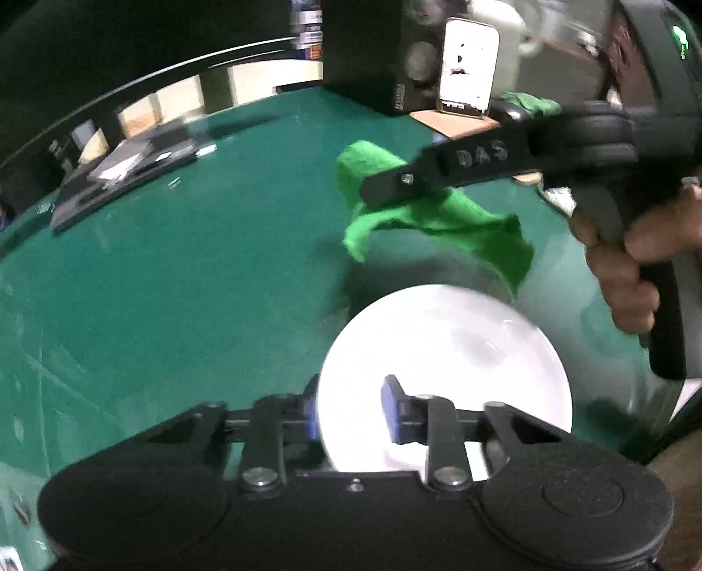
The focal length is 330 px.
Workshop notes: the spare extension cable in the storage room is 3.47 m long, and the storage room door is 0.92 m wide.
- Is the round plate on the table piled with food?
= No, it's empty.
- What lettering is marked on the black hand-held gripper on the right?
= The letters DAS
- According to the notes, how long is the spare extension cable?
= The spare extension cable is 3.47 m long.
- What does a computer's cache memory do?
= It keeps frequently used data close to the processor so it can be reached faster.
- Give me the range from the camera to the point at 443,352. (in millimeters) Just the number.
= 168
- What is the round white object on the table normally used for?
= Serving food
- Assess if the cloth at 439,220 is at a larger distance from the camera than the point at 512,460. Write 1 for yes and 0 for no.
= 1
